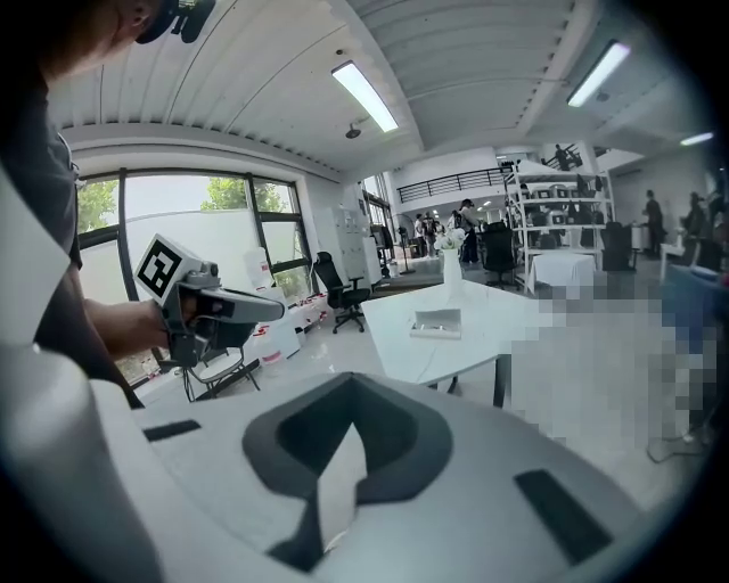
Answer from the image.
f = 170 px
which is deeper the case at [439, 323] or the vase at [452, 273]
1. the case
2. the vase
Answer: 2. the vase
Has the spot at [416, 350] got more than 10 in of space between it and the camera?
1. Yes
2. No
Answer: 1. Yes
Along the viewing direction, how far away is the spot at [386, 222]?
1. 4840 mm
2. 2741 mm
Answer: 1. 4840 mm
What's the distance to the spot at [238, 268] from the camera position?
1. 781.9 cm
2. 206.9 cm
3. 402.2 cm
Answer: 2. 206.9 cm
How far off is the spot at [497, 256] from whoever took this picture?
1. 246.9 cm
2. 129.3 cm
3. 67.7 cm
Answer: 1. 246.9 cm
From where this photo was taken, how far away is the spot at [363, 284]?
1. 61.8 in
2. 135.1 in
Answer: 2. 135.1 in
